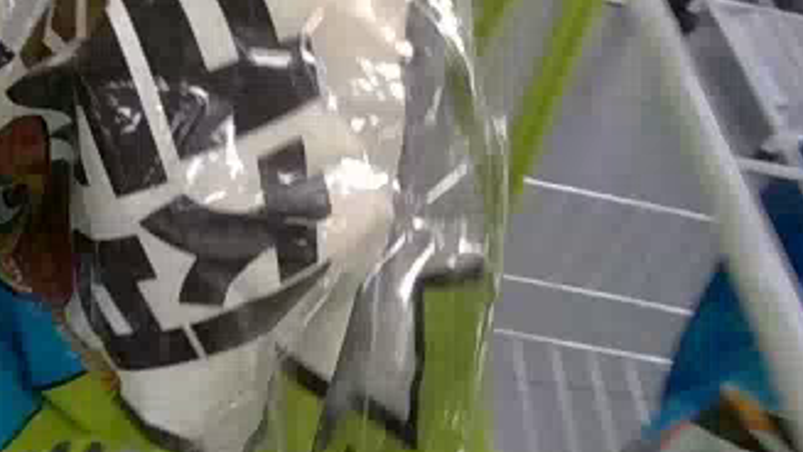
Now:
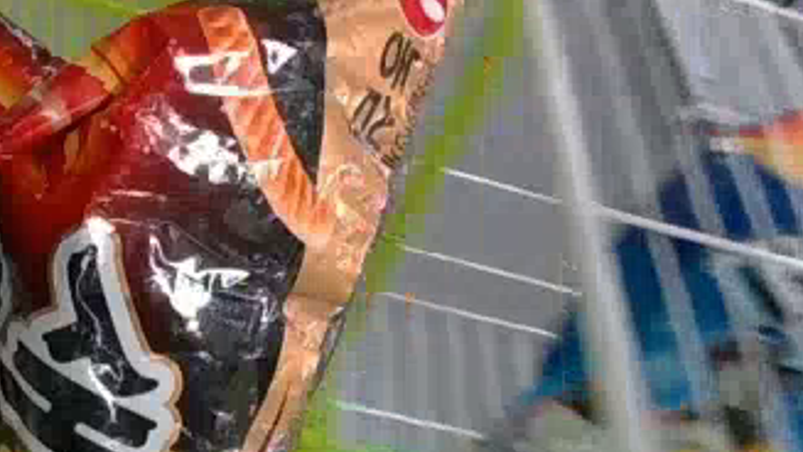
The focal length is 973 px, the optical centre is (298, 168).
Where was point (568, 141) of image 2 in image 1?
[689, 87]
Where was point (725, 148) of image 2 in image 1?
out of view
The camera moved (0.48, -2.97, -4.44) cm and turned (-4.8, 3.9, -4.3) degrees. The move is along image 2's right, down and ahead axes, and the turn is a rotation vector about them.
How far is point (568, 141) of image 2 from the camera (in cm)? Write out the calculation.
In image 1: (689, 87)
Lens distortion: small
Without the rotation = (689, 87) rotated by (4.8, -3.9, 4.3) degrees = (625, 34)
Parallax in y = 34 - 141 = -107 px
Pixels from centre = 34 - 168 = -134 px
Depth = (focal length * move down - pixels from centre * move ahead) / parallax = (973 * (-2.97) - (-134) * (-4.44)) / (-107) = (-2889.81 - 594.96) / (-107) = -3484.77 / (-107) = 32.6 cm
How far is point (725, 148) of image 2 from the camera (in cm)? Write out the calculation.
In image 1: out of view, so can't triangulate
Depth: about 44.8 cm
